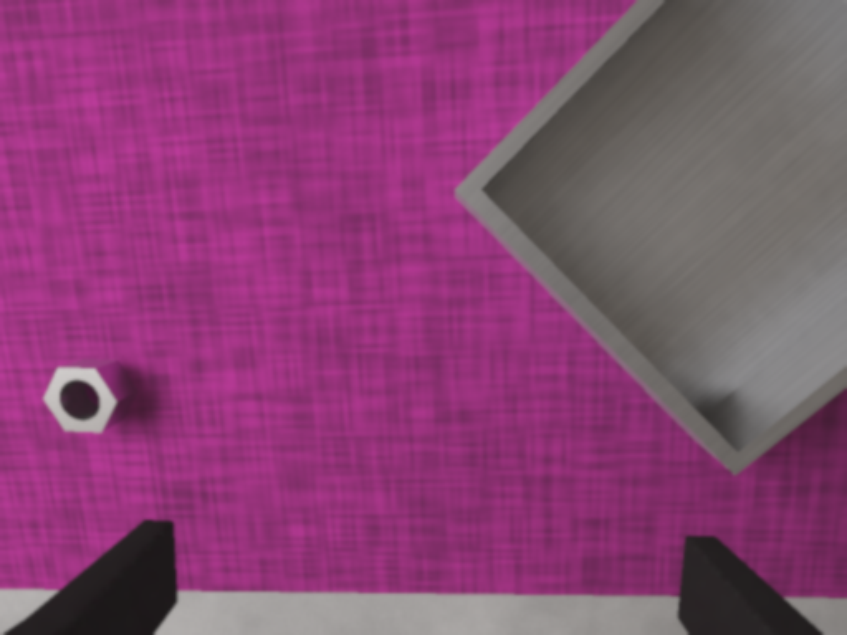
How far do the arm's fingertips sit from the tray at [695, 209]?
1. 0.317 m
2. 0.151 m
2. 0.151 m
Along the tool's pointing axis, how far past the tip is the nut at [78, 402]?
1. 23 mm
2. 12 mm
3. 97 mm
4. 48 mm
3. 97 mm
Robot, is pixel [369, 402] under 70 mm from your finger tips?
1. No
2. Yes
1. No
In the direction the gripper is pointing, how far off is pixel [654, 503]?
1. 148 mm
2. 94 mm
2. 94 mm
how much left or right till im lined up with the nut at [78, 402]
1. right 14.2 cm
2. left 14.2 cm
2. left 14.2 cm
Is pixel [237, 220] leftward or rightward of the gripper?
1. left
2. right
1. left
